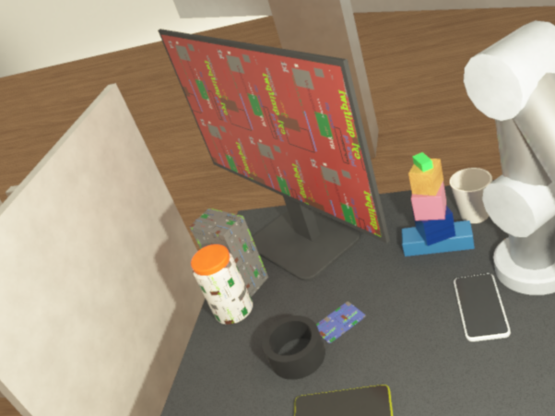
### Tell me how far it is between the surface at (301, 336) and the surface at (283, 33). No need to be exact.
6 feet

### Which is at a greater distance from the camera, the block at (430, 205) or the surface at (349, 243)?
the surface at (349, 243)

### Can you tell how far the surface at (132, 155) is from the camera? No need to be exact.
4 feet

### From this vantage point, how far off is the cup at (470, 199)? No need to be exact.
4 feet

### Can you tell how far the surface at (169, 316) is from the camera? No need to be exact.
5 feet

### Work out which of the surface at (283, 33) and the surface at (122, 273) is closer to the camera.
the surface at (122, 273)

